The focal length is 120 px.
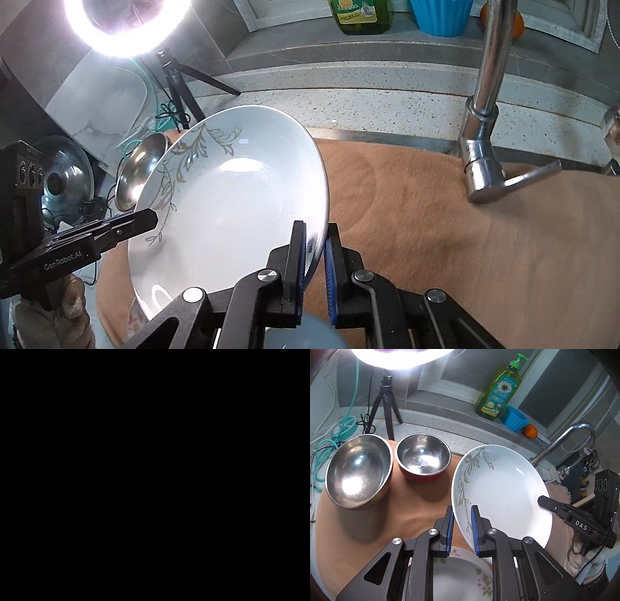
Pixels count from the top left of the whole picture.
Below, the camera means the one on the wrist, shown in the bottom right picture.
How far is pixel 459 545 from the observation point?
20.3 cm

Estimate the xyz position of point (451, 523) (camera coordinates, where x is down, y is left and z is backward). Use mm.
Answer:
(37, 10, -91)

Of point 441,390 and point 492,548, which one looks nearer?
point 492,548

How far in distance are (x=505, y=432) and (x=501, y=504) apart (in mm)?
344

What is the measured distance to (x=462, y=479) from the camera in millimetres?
146

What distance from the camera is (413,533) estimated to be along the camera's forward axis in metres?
0.185

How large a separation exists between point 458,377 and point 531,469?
42.0cm

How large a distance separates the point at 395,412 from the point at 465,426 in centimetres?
24.1

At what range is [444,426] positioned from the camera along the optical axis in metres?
0.384

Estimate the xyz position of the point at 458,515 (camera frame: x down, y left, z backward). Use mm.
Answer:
(38, 5, -118)

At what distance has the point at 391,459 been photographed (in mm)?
165

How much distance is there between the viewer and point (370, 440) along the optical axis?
0.170 meters

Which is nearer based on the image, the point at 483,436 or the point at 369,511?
the point at 369,511

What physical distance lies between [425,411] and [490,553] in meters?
0.413

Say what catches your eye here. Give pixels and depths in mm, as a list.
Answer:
- white plate (502,492): 173 mm

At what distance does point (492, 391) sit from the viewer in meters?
0.293

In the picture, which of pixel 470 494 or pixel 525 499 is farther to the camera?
pixel 525 499

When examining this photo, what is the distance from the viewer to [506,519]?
158mm
